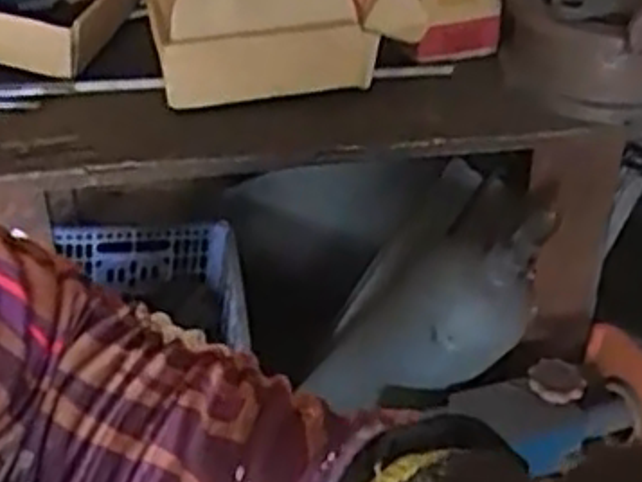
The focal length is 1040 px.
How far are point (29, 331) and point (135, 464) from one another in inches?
2.10

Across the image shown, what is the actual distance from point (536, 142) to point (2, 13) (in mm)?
581

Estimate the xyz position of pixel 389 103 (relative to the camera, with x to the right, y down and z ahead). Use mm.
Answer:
(75, -150, 1125)

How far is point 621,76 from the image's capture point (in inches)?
41.55

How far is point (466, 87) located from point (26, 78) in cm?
48.4

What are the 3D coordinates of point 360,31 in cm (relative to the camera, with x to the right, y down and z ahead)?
(4.1, -21.4, 105.1)

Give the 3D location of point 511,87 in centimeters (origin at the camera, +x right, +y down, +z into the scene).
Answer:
(21.4, -17.2, 114.6)

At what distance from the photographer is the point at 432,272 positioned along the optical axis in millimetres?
1321

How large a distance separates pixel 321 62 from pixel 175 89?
0.156m

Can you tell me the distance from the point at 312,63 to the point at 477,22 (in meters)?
0.238

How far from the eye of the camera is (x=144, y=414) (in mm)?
317

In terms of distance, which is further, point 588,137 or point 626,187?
point 626,187

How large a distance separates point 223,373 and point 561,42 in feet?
2.762

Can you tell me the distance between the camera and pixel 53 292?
1.112 feet

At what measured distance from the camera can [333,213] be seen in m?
1.798

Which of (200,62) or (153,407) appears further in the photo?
(200,62)

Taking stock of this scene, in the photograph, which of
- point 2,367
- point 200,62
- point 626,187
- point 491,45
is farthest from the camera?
point 626,187

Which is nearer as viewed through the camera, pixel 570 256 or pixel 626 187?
pixel 570 256

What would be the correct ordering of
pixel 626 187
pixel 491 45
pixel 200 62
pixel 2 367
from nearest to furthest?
pixel 2 367, pixel 200 62, pixel 491 45, pixel 626 187

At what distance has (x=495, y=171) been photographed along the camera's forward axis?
4.372ft

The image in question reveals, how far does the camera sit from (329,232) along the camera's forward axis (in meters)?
1.830

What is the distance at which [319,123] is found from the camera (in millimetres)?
1049

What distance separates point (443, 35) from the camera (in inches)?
45.53
